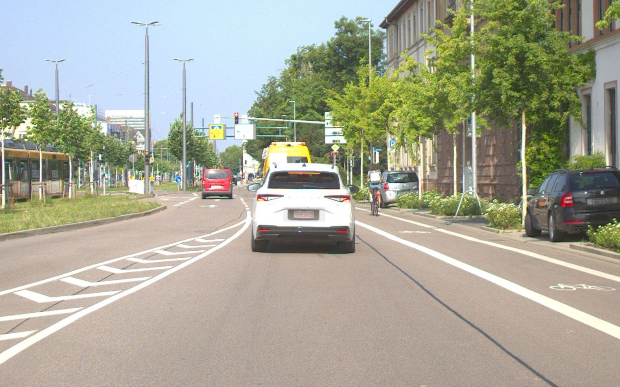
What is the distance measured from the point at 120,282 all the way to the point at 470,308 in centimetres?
556

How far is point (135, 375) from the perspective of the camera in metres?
10.3

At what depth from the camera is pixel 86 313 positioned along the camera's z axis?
14726 millimetres

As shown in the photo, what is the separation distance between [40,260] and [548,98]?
1531 cm

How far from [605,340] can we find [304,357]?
3.22m

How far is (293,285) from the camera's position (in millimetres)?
18956

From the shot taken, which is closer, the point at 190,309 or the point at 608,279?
the point at 190,309

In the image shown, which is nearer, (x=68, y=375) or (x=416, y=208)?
(x=68, y=375)

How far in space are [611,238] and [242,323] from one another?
40.4 ft

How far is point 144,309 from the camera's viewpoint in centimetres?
1537

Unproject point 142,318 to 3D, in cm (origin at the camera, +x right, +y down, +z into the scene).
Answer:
(-178, 132, 1437)

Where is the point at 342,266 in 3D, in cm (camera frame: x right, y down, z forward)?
(55, 124, 2308)

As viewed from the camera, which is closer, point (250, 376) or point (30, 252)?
point (250, 376)

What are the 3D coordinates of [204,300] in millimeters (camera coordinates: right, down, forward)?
(-1295, 1302, 16530)

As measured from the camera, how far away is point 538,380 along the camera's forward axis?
10160 mm

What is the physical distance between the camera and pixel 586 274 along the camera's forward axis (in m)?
21.8

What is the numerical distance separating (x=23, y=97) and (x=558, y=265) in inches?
1300

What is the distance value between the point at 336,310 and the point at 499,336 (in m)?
2.80

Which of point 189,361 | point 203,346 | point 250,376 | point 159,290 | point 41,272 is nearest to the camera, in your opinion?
point 250,376

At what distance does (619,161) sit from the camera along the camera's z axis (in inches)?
1584

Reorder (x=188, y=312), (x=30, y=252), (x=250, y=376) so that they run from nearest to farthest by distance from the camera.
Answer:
(x=250, y=376)
(x=188, y=312)
(x=30, y=252)

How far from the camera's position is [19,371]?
33.9 feet

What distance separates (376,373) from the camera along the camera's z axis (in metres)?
10.6
